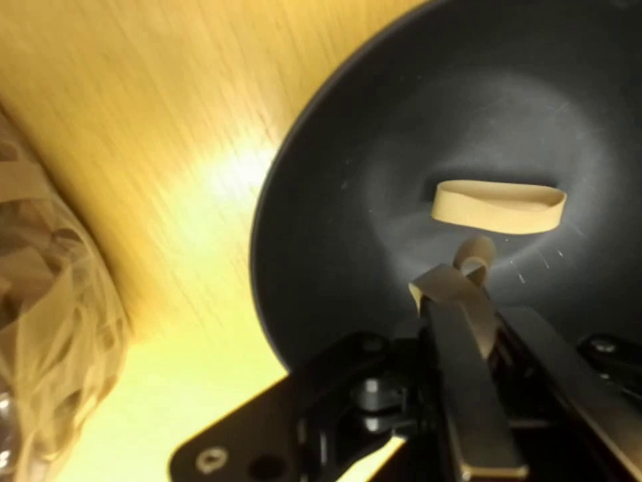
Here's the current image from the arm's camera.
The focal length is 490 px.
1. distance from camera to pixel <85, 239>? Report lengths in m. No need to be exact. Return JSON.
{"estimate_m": 0.19}
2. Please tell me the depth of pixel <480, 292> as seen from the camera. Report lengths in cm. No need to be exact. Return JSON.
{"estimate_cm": 15}
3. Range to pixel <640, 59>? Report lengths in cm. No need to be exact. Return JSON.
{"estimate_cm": 15}
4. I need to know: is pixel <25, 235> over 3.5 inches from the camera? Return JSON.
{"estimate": true}
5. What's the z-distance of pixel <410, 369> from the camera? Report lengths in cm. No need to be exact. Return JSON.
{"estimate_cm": 12}
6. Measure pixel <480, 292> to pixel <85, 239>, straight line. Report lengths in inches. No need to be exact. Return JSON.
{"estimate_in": 6}
